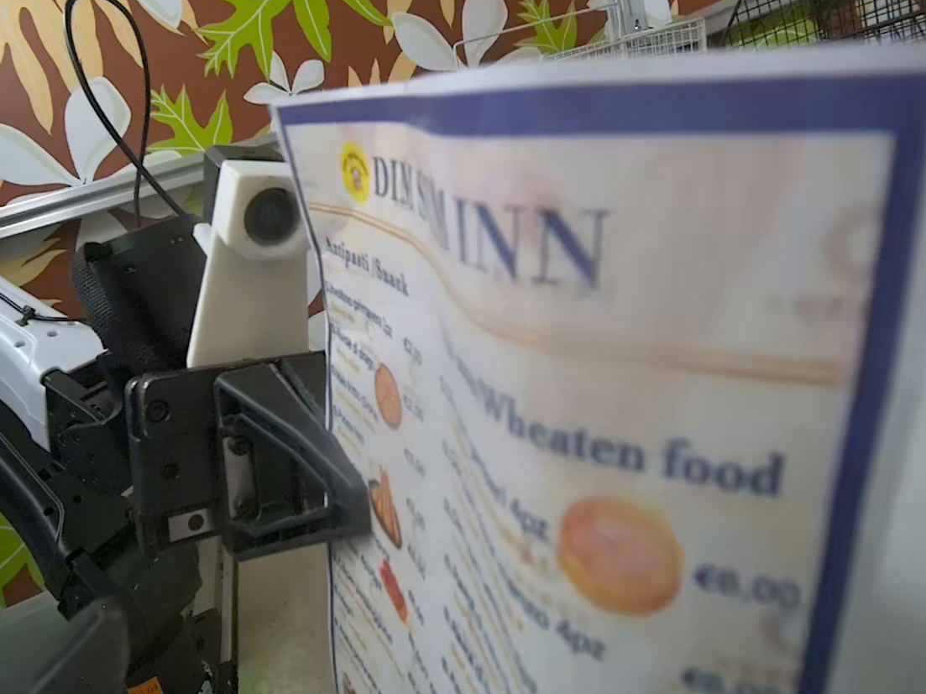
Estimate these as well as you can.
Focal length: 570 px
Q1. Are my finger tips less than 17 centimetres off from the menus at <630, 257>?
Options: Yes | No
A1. Yes

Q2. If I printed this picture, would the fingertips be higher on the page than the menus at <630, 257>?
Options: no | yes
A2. no

